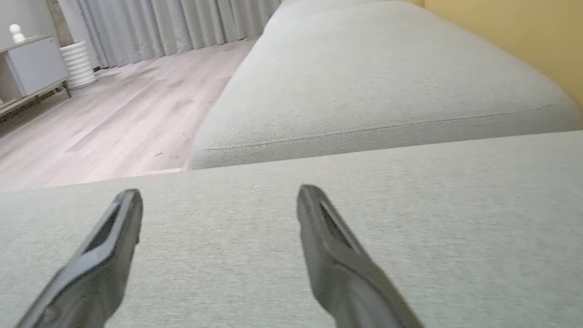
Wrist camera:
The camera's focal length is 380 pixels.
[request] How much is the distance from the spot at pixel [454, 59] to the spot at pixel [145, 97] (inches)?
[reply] 79.6in.
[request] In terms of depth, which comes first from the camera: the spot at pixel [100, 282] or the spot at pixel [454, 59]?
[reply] The spot at pixel [100, 282].
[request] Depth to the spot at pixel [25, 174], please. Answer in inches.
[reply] 60.2in.
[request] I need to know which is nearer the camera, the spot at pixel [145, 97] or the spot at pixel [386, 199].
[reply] The spot at pixel [386, 199].
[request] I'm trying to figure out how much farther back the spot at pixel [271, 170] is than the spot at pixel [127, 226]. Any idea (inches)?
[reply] 12.2in.
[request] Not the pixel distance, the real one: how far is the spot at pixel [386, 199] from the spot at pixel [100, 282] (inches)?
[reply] 10.4in.
